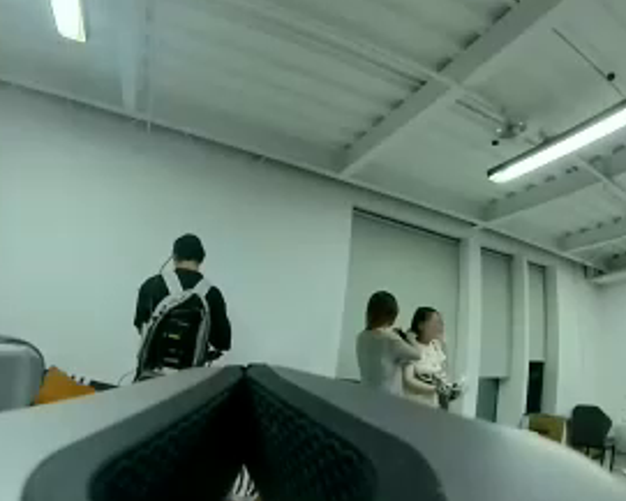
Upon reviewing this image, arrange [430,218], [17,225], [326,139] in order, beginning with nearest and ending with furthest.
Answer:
[17,225], [326,139], [430,218]

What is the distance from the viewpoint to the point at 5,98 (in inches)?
79.82

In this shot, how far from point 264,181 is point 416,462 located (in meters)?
3.031

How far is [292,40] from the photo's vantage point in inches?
73.74

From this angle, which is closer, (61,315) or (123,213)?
(61,315)

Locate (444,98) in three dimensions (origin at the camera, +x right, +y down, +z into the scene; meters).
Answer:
(0.831, -0.900, 1.981)

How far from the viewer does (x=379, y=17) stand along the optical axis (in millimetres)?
1673

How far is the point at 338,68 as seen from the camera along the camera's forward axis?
2.087 m

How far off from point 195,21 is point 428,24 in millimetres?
1381

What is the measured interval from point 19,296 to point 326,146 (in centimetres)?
279.5

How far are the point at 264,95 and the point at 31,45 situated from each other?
1948 millimetres

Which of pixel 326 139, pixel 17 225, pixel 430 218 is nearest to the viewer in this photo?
pixel 17 225

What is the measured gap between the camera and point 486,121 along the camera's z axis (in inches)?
96.31

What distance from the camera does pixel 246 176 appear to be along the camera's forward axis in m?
2.919

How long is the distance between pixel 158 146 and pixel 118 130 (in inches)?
14.49

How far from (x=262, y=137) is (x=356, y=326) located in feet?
6.237

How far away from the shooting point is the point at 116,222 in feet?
7.790

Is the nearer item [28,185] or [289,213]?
[28,185]

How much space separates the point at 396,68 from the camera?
205.0 cm

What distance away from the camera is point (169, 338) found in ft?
5.150

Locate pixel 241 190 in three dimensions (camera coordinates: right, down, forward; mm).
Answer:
(-605, -508, 2882)

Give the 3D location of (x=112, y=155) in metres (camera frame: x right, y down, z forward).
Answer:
(-1.608, -0.739, 2.418)

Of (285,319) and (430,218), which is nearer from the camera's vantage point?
(285,319)
